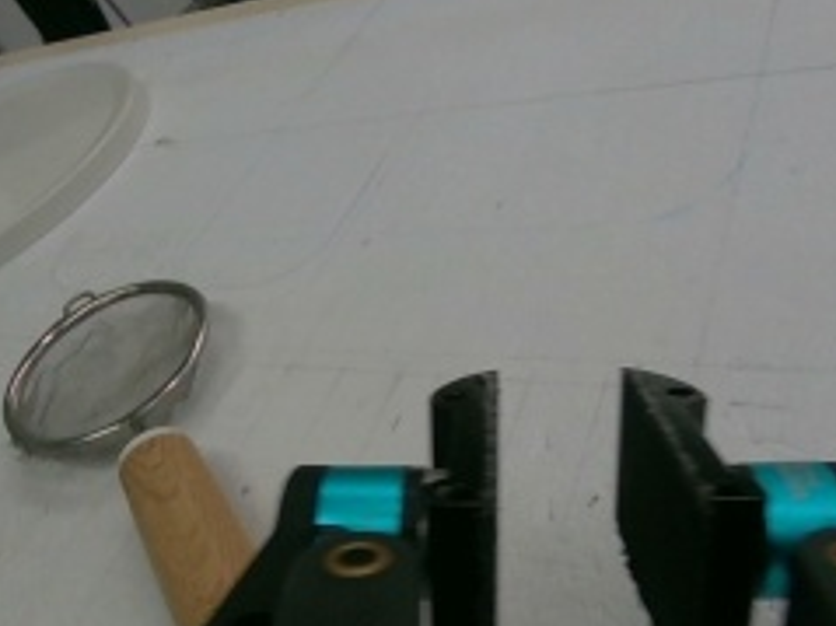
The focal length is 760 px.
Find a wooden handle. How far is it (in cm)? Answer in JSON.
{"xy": [201, 554], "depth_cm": 17.0}
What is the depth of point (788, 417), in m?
0.162
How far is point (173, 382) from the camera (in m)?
0.227
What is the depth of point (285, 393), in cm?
22.0
